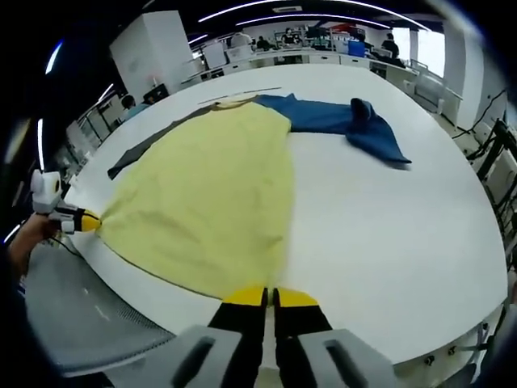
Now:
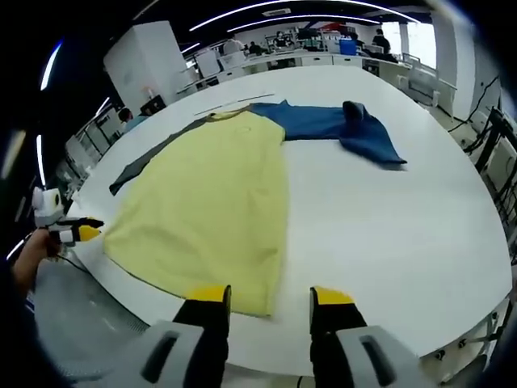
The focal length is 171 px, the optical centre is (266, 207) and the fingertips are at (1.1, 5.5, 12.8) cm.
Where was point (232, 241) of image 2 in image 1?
[234, 229]
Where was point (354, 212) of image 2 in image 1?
[358, 206]
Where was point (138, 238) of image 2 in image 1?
[135, 224]
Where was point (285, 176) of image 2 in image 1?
[290, 167]
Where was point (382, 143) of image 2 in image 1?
[388, 142]
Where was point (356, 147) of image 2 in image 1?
[362, 144]
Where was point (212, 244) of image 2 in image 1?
[212, 232]
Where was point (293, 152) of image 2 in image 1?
[299, 144]
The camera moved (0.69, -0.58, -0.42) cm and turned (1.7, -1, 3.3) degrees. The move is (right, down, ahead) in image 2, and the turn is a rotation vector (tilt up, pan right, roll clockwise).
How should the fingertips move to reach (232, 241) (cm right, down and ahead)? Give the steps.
Match in image 1: (234, 229)
Lens distortion: small
Corrected for the turn = (234, 229) rotated by (-1.7, 1, -3.3) degrees = (238, 236)
Parallax in x = 238 − 232 = 6 px, too small to triangulate
Estimated depth ≈ 16.6 cm
Right of the camera = (x − centre x) × depth / focal length = (232 − 266) × 16.6 / 171 = -3.3 cm
Down from the camera = (y − centre y) × depth / focal length = (241 − 207) × 16.6 / 171 = 3.3 cm
Offset = (right, down, depth) − fingertips = (-3.3, 3.3, 16.6) − (1.1, 5.5, 12.8) = (-4.4, -2.2, 3.8) cm
Is that point where the fingertips would close? no
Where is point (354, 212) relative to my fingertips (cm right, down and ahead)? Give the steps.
Match in image 1: (358, 206)
Lens distortion: small
Corrected for the turn = (358, 206) rotated by (-1.7, 1, -3.3) degrees = (362, 206)
Parallax in x = 362 − 354 = 8 px, too small to triangulate
Estimated depth ≈ 15.3 cm
Right of the camera ≈ 8.6 cm
Down from the camera ≈ 0.5 cm
Offset = (right, down, depth) − fingertips = (8.6, 0.5, 15.3) − (1.1, 5.5, 12.8) = (7.5, -5.0, 2.5) cm
Is that point where the fingertips would close? no
